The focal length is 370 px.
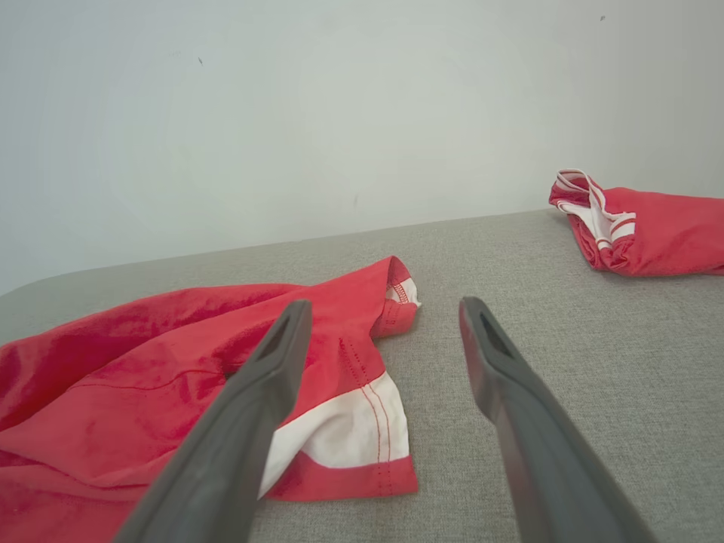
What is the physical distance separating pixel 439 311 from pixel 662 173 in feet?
1.773

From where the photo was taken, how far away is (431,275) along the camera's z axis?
337 millimetres

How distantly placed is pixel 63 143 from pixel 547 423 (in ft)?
2.831

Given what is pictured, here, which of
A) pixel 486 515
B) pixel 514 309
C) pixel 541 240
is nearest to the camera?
pixel 486 515

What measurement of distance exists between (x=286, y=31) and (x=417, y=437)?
0.588 m

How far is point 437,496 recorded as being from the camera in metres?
0.164

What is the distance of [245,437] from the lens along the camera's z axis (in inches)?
2.70

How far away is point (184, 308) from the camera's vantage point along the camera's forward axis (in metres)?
0.293

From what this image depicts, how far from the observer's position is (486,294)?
0.293m

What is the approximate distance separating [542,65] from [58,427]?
65.9cm

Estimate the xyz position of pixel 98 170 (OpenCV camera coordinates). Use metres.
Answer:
(-0.459, -0.176, 0.699)

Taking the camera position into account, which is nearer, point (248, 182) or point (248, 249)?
point (248, 249)

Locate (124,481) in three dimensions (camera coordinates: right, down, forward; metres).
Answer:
(-0.114, 0.101, 0.179)

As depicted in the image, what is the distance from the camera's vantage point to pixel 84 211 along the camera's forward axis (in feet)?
2.419

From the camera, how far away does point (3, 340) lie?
36.0 centimetres

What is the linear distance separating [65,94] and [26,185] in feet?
0.658

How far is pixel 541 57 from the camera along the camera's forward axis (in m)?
0.527

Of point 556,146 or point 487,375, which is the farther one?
point 556,146

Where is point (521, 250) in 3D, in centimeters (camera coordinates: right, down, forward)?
(15.5, -2.1, 35.1)

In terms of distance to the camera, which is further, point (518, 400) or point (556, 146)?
point (556, 146)

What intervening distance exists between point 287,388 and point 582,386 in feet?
0.615

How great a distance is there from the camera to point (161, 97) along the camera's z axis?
632 millimetres

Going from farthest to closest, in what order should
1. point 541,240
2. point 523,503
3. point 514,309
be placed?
point 541,240
point 514,309
point 523,503
